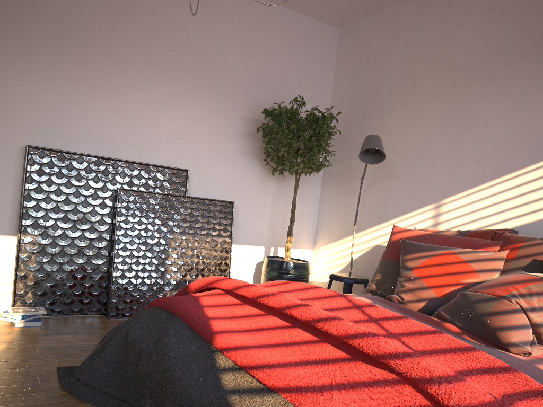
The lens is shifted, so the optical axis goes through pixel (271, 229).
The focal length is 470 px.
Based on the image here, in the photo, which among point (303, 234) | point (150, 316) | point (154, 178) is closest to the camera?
point (150, 316)

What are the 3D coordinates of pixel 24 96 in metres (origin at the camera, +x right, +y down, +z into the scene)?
(-1.80, -0.97, 3.42)

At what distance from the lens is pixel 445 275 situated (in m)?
2.58

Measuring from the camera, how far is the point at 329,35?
4777 mm

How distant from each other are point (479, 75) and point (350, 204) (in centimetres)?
158

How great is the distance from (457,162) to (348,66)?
1.73m

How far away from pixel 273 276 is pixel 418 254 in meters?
1.63

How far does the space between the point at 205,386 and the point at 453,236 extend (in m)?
2.01

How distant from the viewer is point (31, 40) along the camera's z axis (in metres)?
3.41

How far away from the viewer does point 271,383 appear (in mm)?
1366

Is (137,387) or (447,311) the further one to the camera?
(447,311)

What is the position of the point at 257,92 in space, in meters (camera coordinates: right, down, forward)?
(-0.13, -1.29, 4.41)

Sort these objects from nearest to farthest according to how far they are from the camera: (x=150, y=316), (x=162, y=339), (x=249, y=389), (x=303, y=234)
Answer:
1. (x=249, y=389)
2. (x=162, y=339)
3. (x=150, y=316)
4. (x=303, y=234)

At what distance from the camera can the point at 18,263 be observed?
11.1 ft

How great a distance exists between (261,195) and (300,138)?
2.46 ft

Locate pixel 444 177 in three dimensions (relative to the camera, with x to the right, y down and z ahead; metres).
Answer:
(1.32, -0.40, 3.59)

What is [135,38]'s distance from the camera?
3.79 m

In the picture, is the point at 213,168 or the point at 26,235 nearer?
the point at 26,235

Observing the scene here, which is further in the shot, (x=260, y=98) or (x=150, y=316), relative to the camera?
(x=260, y=98)

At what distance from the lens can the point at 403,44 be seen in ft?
13.3

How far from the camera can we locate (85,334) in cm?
316

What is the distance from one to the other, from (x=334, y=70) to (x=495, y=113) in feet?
6.55

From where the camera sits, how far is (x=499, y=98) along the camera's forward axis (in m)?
3.26
